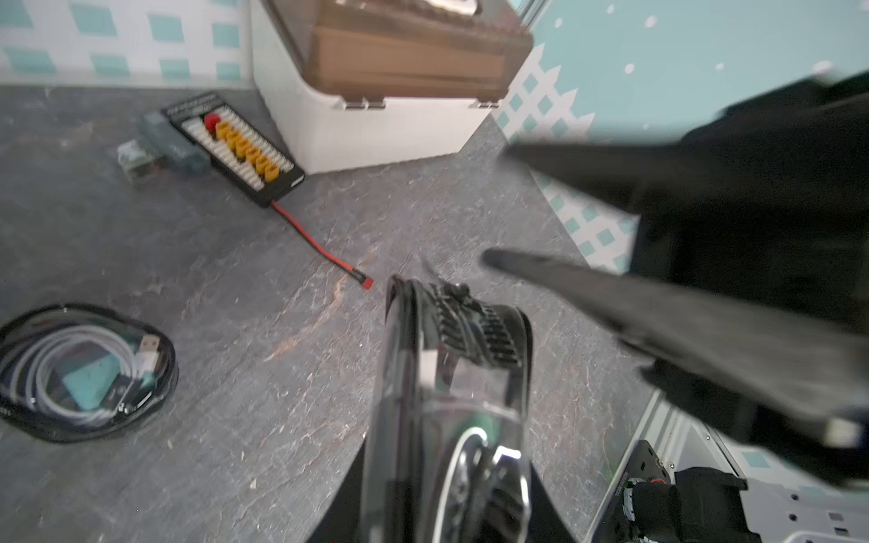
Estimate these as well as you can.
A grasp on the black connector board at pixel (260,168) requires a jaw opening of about 2.7 inches.
